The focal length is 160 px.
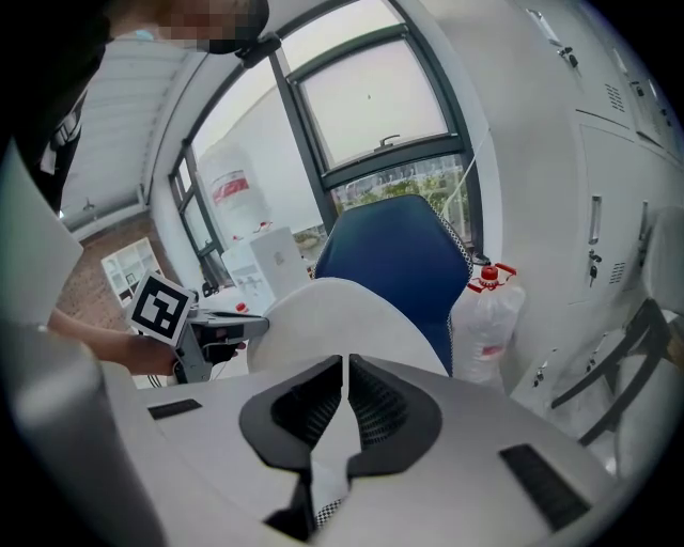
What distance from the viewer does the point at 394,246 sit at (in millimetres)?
441

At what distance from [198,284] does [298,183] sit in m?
2.67

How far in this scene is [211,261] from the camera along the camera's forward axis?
7.462 feet

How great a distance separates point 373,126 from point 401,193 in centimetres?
47.5

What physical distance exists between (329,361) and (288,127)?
4.941 ft

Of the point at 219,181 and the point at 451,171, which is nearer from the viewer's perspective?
the point at 219,181

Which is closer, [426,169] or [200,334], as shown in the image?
[200,334]

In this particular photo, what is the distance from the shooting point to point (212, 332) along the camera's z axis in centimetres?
17.3

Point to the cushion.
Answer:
[330,310]

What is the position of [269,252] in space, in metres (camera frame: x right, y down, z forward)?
(-0.366, -0.103, 0.732)

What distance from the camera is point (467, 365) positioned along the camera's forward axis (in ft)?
1.66

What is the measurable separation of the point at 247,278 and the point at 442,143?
51.56 inches

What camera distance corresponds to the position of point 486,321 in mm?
481

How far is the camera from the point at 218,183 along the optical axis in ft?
1.96

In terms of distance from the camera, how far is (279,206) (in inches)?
51.58

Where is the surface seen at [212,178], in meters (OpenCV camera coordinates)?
(-0.654, -0.465, 0.588)

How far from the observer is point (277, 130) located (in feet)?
3.20

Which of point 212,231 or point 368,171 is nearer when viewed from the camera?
point 368,171
